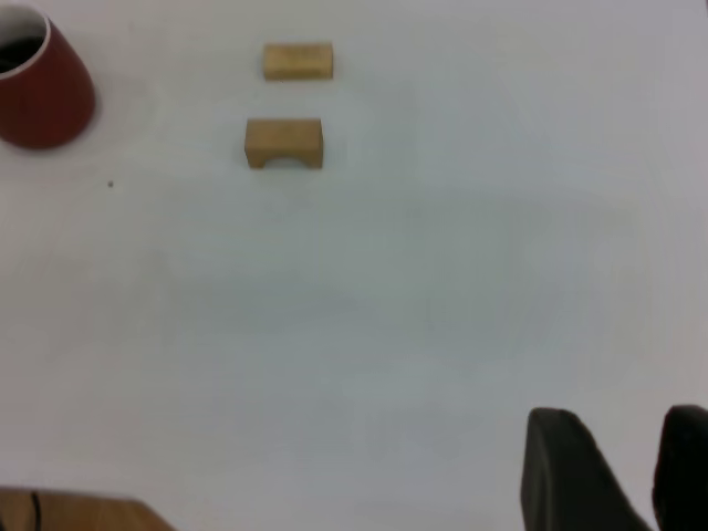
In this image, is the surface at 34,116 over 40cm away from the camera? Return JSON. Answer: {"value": true}
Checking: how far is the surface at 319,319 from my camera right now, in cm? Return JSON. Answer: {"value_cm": 49.1}
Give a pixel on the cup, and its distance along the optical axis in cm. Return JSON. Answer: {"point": [43, 94], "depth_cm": 50.5}
